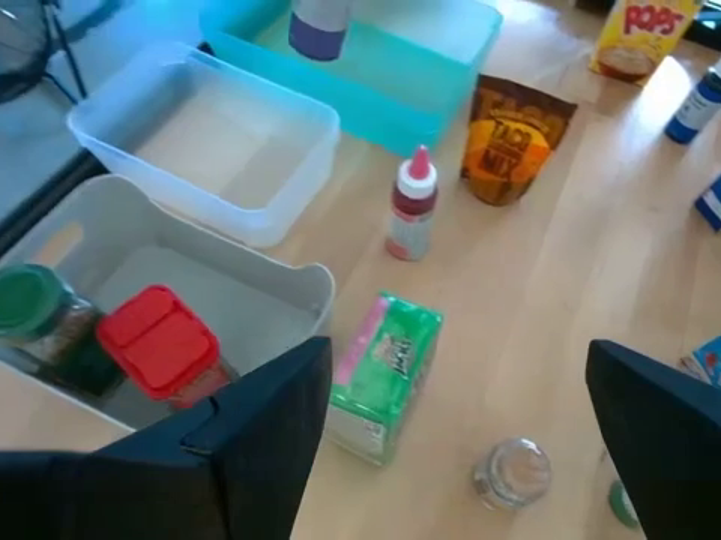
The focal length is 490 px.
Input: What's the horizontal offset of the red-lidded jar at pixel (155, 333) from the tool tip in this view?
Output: 162 millimeters left.
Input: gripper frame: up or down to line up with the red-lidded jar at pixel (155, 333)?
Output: Down.
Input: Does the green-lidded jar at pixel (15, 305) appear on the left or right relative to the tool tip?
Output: Left.
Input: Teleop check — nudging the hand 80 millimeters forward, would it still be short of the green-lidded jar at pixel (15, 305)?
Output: Yes.
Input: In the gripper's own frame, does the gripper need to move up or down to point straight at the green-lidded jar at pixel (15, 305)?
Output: Down.
